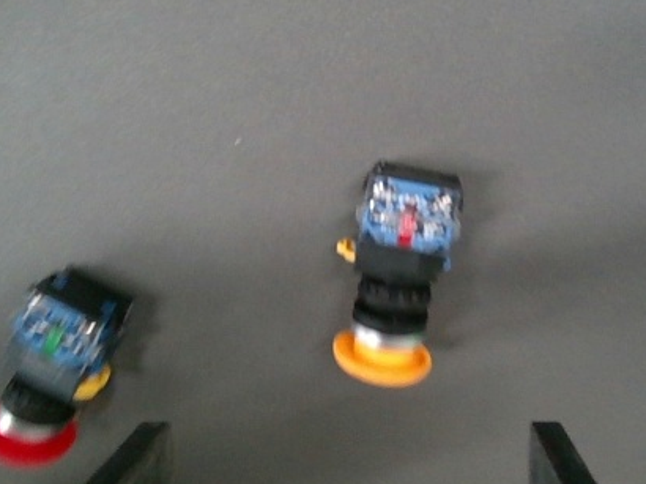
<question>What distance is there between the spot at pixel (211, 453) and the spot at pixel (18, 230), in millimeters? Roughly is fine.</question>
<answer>132</answer>
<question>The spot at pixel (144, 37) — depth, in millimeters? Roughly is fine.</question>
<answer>236</answer>
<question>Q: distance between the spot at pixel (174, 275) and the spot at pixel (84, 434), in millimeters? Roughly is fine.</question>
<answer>98</answer>
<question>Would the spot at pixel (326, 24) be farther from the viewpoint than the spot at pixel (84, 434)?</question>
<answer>Nope.</answer>
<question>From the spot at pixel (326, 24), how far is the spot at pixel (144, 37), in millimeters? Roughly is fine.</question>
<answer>70</answer>
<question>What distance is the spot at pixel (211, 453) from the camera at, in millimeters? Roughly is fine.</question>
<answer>293</answer>
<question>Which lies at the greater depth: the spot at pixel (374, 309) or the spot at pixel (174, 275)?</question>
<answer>spot at pixel (174, 275)</answer>
